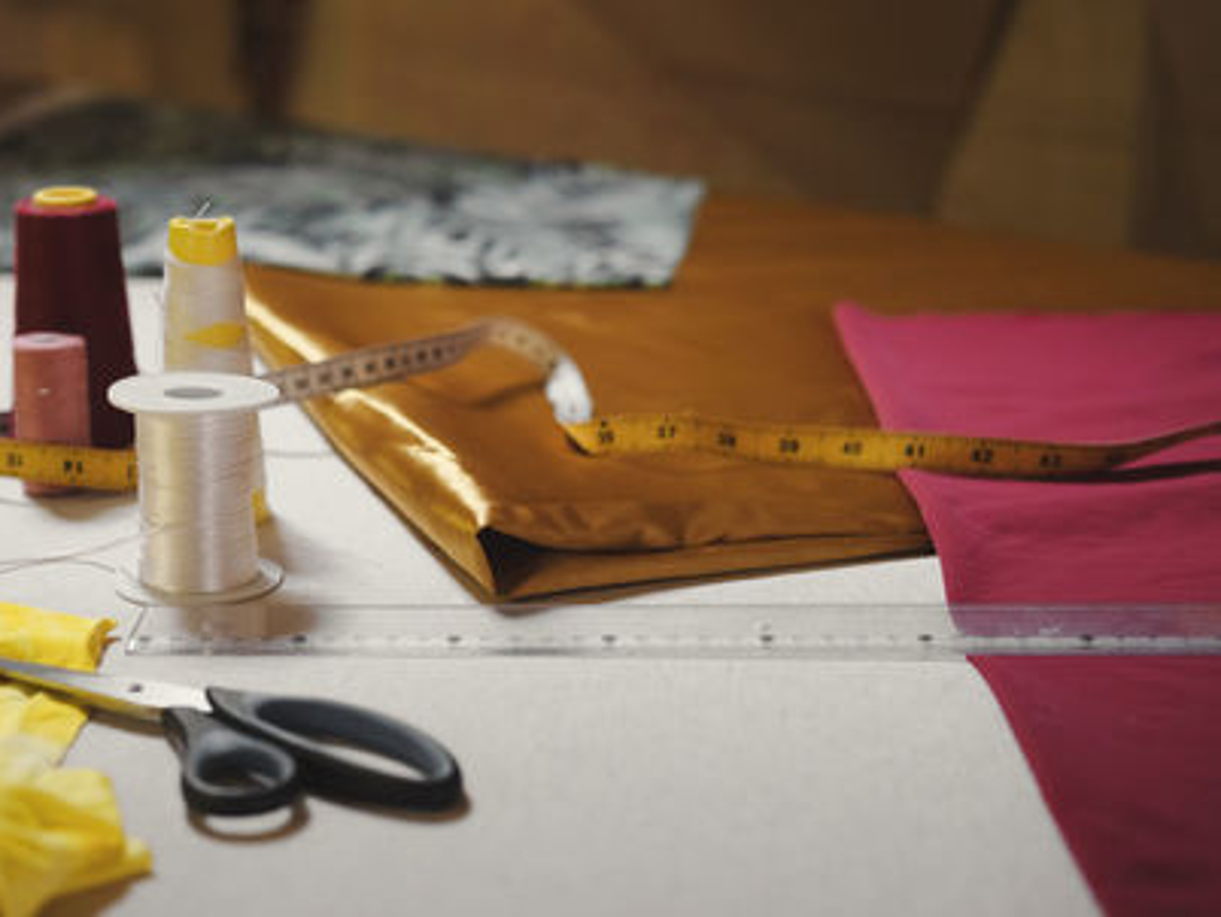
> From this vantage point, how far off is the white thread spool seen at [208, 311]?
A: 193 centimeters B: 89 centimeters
B
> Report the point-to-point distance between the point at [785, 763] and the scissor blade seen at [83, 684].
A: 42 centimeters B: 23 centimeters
B
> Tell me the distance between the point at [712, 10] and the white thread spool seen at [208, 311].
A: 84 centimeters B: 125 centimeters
B
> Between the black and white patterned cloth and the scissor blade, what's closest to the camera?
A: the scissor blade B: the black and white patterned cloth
A
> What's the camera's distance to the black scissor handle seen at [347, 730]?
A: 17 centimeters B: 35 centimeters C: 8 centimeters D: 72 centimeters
D
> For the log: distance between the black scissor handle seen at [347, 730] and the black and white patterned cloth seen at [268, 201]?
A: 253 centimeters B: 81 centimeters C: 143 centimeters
B
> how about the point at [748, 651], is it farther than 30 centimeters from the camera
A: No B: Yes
B
